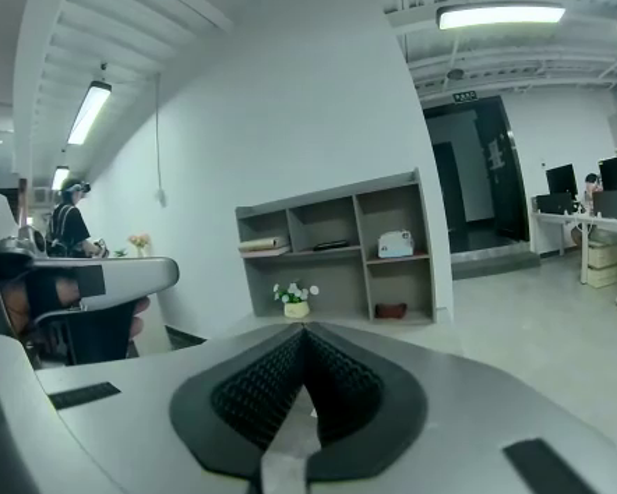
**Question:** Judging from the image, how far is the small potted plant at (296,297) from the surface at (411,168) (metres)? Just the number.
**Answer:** 0.738

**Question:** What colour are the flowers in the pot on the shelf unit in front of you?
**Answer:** White with green leaves

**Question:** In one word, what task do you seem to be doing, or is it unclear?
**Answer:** Unclear

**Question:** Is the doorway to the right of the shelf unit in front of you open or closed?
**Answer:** It is open

